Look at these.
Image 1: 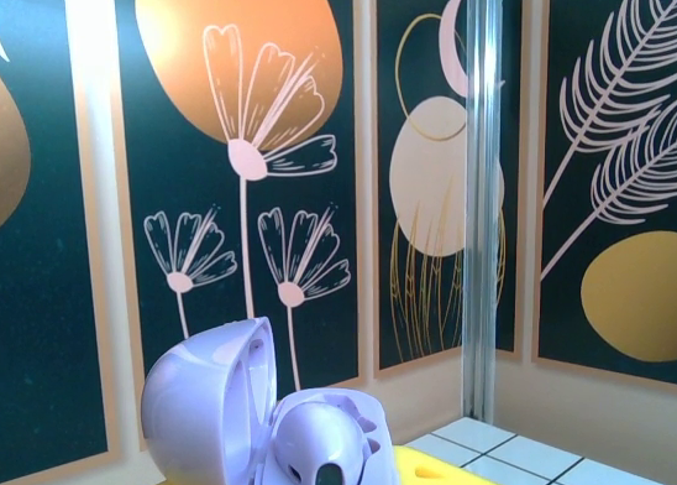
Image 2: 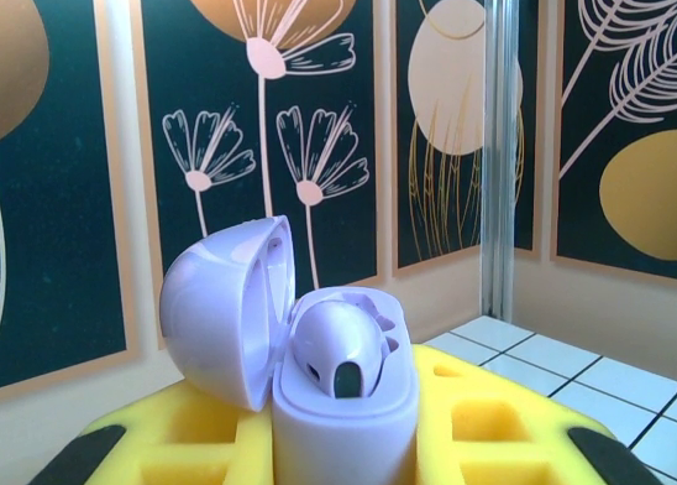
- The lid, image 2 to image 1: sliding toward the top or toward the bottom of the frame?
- toward the bottom
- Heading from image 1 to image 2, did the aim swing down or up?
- down
